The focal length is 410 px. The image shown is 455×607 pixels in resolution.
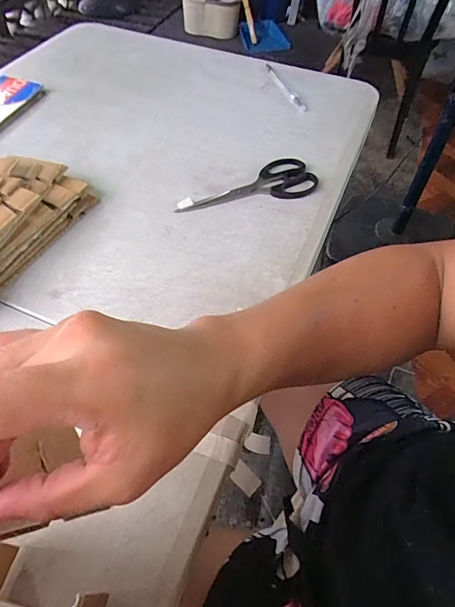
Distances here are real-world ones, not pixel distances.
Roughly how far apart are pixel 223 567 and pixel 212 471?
0.204 m

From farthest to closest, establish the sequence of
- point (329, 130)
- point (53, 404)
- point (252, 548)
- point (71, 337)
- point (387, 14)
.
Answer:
1. point (387, 14)
2. point (329, 130)
3. point (252, 548)
4. point (71, 337)
5. point (53, 404)

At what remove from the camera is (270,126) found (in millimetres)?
603

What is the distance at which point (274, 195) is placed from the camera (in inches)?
19.92

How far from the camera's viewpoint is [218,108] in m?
0.626

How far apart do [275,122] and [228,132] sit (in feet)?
0.266

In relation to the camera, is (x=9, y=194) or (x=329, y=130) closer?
(x=9, y=194)

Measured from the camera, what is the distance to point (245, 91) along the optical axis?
0.654 m

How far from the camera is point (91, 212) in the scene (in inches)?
19.18

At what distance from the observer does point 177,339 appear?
19.9 cm

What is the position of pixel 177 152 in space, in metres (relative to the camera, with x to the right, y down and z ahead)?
(-0.068, -0.208, 0.553)

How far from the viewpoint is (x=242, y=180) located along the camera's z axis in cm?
53.2

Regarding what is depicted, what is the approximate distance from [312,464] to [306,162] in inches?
15.85

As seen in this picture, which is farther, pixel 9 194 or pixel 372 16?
pixel 372 16

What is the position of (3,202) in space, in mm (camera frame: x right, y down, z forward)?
(-233, -105, 417)

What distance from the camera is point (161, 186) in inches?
20.26

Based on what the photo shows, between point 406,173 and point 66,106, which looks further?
point 406,173

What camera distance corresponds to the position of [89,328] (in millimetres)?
165

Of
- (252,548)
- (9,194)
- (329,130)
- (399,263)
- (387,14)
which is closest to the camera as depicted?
(399,263)

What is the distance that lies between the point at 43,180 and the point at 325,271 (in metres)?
0.343

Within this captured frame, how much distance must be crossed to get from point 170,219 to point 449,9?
63.86 inches

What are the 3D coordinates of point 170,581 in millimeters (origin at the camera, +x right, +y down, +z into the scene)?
(-39, 188, 281)

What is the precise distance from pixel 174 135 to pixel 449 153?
1.919 meters
